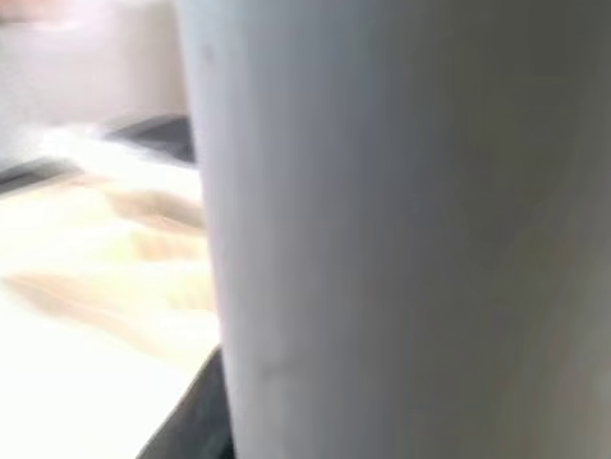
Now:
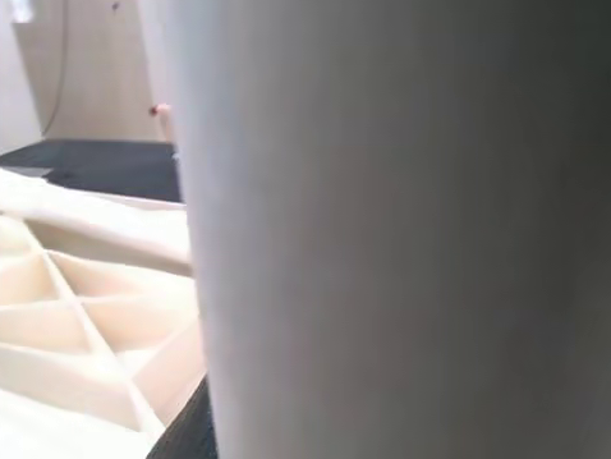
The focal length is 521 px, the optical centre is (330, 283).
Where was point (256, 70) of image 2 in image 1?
out of view
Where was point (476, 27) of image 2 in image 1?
out of view
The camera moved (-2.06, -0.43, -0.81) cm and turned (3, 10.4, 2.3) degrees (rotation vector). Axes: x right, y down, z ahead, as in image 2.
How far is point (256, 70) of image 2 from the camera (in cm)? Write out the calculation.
Match in image 1: out of view, so can't triangulate
Depth ≈ 4.3 cm
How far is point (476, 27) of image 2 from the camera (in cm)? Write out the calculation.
Match in image 1: out of view, so can't triangulate
Depth ≈ 3.8 cm
